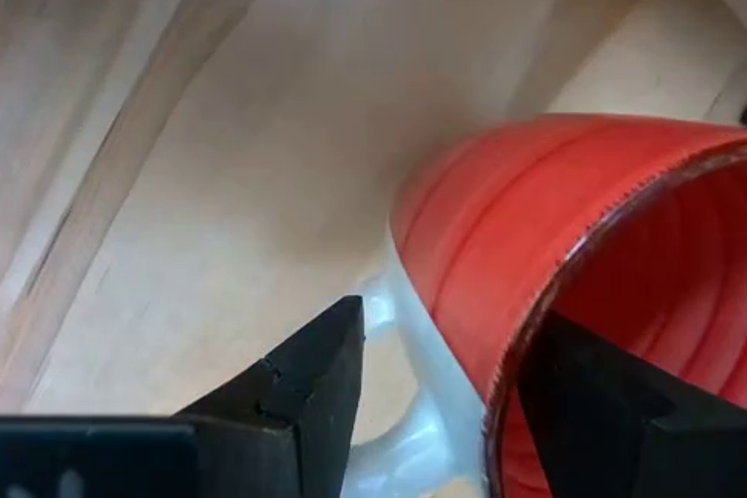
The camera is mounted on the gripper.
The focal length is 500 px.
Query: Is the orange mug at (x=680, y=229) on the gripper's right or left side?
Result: Right
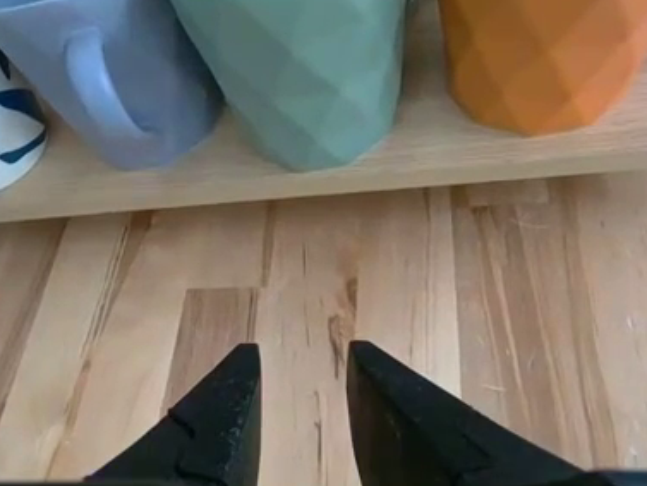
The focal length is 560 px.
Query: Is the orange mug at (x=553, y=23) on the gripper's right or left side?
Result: Right
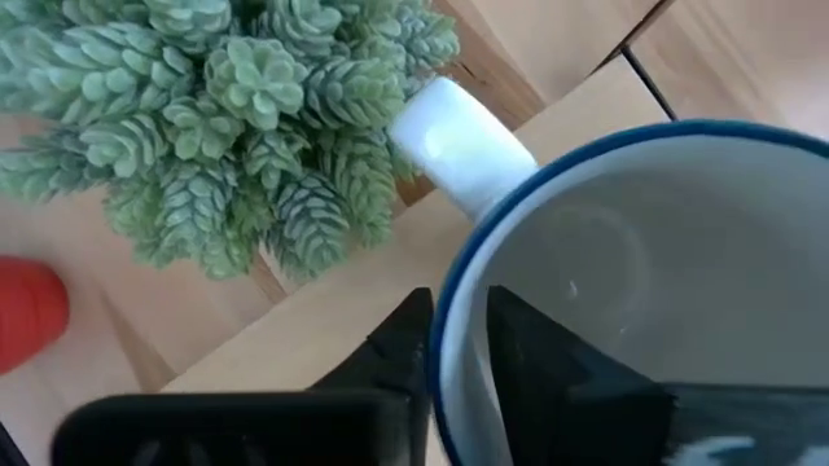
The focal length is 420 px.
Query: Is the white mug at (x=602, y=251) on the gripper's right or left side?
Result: Right
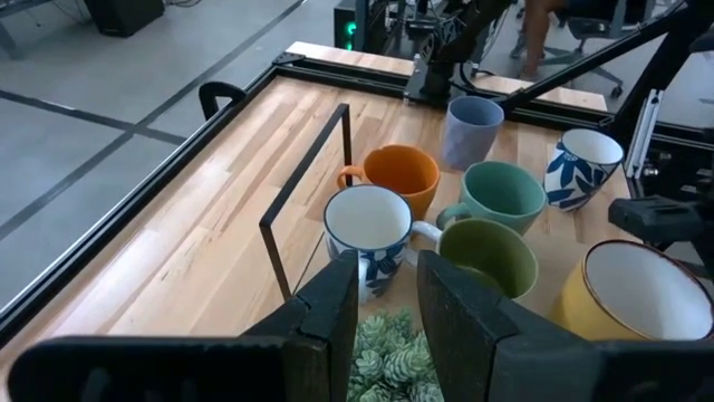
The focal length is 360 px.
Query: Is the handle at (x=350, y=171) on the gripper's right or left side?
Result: Left
